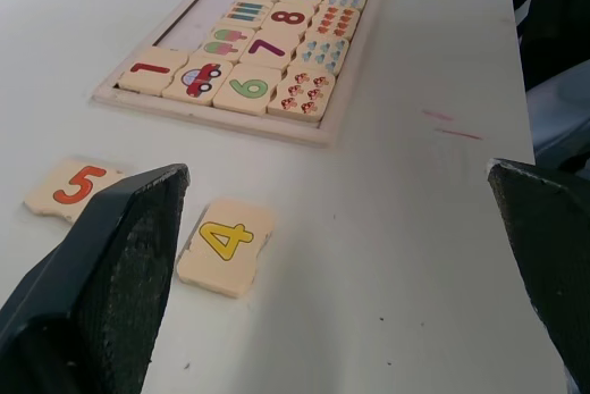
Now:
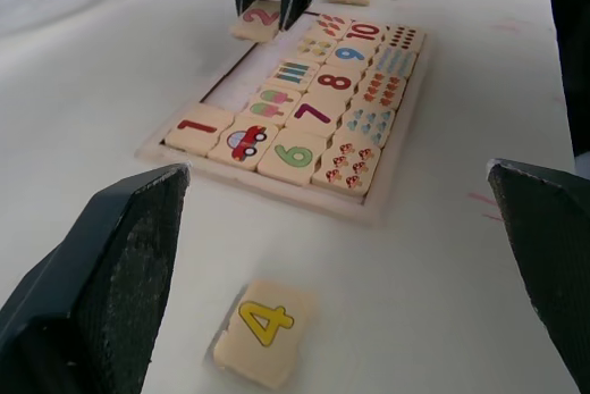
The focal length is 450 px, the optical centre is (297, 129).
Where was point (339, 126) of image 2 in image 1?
[294, 58]
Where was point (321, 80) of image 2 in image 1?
[275, 16]
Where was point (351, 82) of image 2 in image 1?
[304, 16]
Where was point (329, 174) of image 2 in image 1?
[284, 102]
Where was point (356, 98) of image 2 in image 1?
[310, 31]
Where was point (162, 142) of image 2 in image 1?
[116, 86]
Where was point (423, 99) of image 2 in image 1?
[377, 28]
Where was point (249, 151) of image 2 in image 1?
[204, 87]
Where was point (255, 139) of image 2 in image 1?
[210, 75]
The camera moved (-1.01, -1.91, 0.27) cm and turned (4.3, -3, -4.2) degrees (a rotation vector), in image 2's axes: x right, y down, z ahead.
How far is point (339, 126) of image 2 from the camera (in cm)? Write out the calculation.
In image 1: (294, 58)
Lens distortion: small
With the camera's turn undone = (294, 58) rotated by (-4.3, 3, 4.2) degrees = (321, 93)
Disparity in y = 93 - 126 = -33 px
Pixels from centre = 93 - 129 = -36 px
Depth = (focal length * move down - pixels from centre * move ahead) / disparity = (450 * (-1.91) - (-36) * 0.27) / (-33) = (-859.5 - (-9.72)) / (-33) = -849.78 / (-33) = 25.8 cm
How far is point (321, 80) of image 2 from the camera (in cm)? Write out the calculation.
In image 1: (275, 16)
Lens distortion: small
With the camera's turn undone = (275, 16) rotated by (-4.3, 3, 4.2) degrees = (306, 51)
Disparity in y = 51 - 80 = -29 px
Pixels from centre = 51 - 129 = -78 px
Depth = (focal length * move down - pixels from centre * move ahead) / disparity = (450 * (-1.91) - (-78) * 0.27) / (-29) = (-859.5 - (-21.06)) / (-29) = -838.44 / (-29) = 28.9 cm
